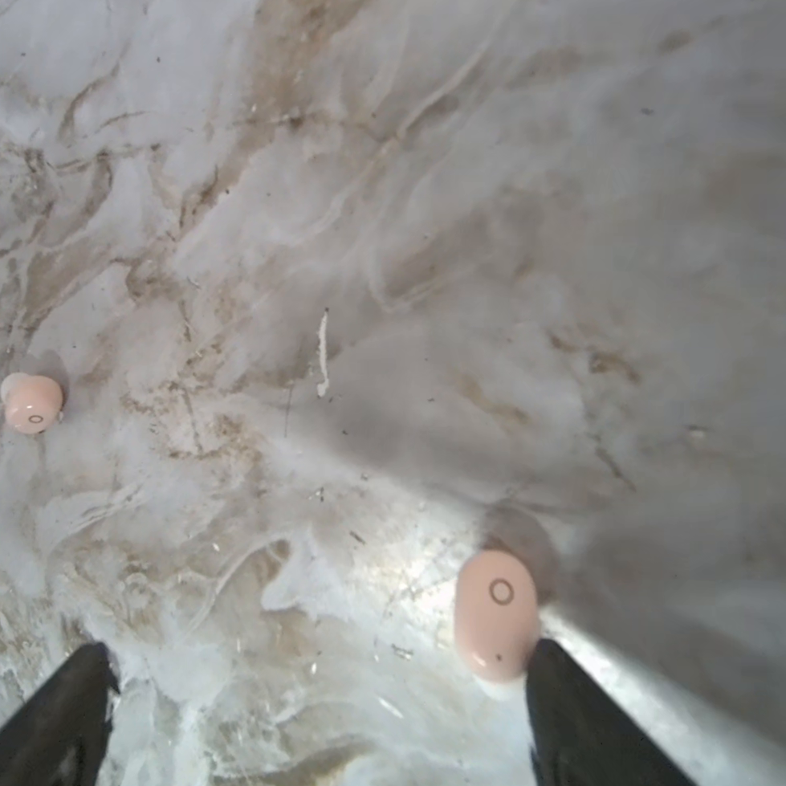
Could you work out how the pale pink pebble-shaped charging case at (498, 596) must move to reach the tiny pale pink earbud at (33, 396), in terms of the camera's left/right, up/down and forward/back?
Left 12.9 cm, then up 3.2 cm, then forward 7.3 cm

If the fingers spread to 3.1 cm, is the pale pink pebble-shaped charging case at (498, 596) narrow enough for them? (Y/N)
Y

